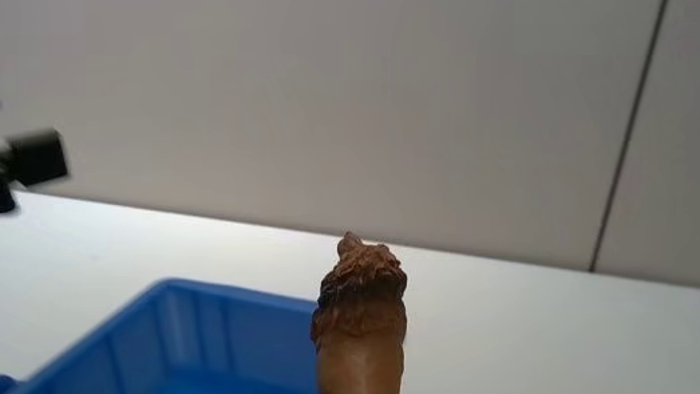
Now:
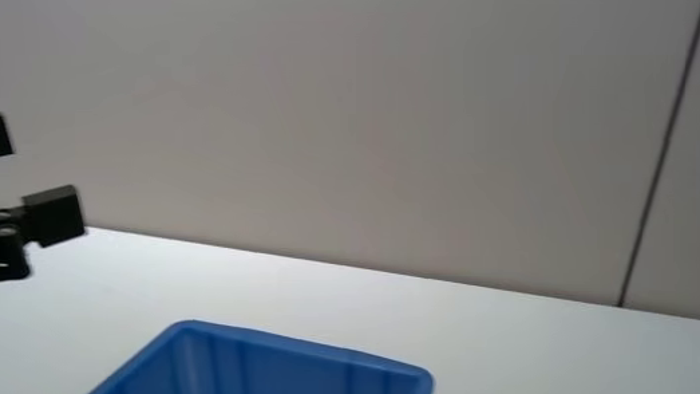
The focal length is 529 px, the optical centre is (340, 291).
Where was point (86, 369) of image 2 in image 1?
[74, 330]
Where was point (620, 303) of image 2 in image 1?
[591, 269]
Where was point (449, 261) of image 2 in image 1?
[429, 231]
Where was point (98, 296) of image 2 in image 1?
[86, 264]
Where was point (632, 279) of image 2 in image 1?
[603, 245]
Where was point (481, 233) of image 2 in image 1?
[459, 203]
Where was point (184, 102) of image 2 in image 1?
[169, 73]
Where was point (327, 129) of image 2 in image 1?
[310, 100]
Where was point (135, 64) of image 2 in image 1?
[120, 35]
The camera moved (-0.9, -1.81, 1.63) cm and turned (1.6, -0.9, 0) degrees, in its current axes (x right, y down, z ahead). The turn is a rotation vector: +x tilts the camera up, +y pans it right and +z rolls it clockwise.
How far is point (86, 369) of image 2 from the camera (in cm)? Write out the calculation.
Match in image 1: (74, 330)
Lens distortion: small
Without the rotation = (74, 330) rotated by (-1.6, 0.9, 0) degrees = (84, 345)
Disparity in y = 345 − 369 = -24 px
Pixels from centre = 345 − 291 = 54 px
Depth = (focal length × move down − pixels from centre × move ahead) ÷ disparity = (529 × (-1.81) − 54 × 1.63) ÷ (-24) = (-957.49 − 88.02) ÷ (-24) = -1045.51 ÷ (-24) = 43.6 cm
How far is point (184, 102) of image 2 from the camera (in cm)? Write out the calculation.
Match in image 1: (169, 73)
Lens distortion: small
Without the rotation = (169, 73) rotated by (-1.6, 0.9, 0) degrees = (180, 91)
Disparity in y = 91 − 102 = -11 px
Pixels from centre = 91 − 291 = -200 px
Depth = (focal length × move down − pixels from centre × move ahead) ÷ disparity = (529 × (-1.81) − (-200) × 1.63) ÷ (-11) = (-957.49 − (-326)) ÷ (-11) = -631.49 ÷ (-11) = 57.4 cm
